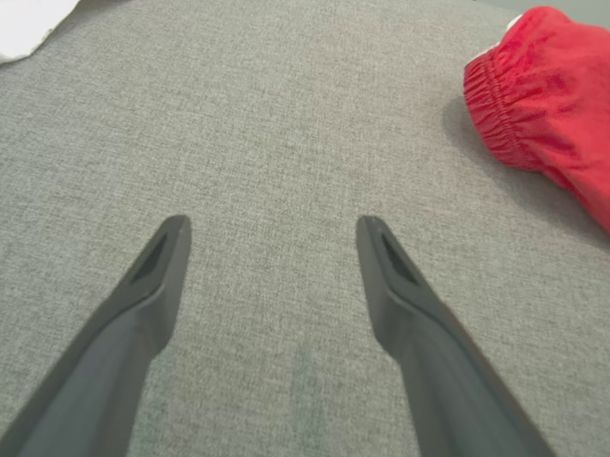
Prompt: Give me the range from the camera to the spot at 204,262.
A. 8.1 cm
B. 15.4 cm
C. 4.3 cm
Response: B. 15.4 cm

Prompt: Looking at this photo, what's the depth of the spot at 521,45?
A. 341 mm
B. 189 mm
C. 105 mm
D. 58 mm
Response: B. 189 mm

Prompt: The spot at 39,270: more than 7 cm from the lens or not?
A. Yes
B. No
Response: A. Yes

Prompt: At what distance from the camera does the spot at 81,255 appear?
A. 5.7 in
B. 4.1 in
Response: A. 5.7 in

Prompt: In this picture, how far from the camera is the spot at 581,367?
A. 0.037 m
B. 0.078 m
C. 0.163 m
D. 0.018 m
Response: C. 0.163 m

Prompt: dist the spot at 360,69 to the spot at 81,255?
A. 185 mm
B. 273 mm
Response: A. 185 mm

